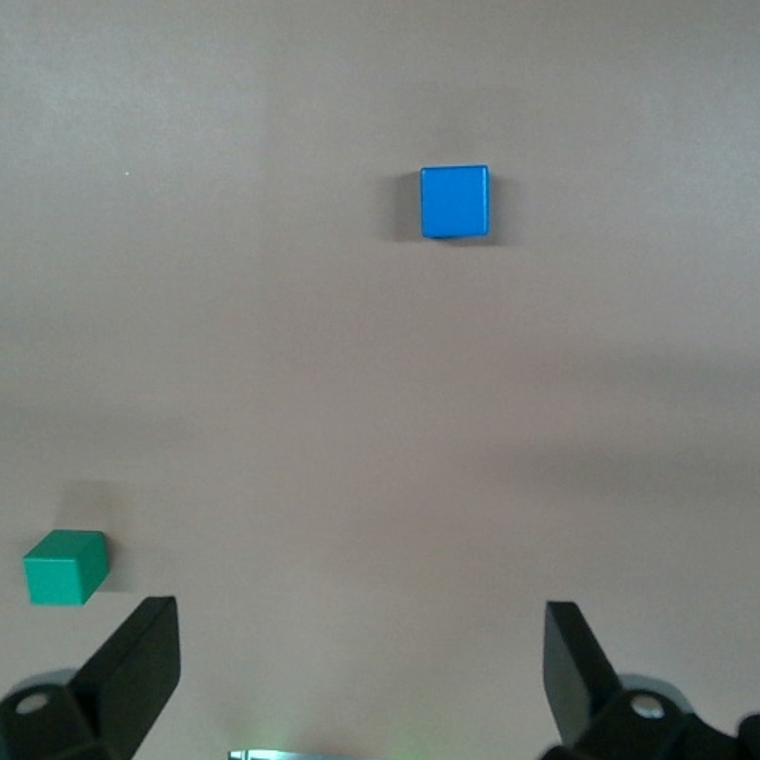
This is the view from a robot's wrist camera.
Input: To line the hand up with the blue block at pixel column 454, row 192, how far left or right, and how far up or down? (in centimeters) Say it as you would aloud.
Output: right five centimetres, up seventeen centimetres
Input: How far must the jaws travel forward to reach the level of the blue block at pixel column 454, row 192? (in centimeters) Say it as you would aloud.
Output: thirty-one centimetres
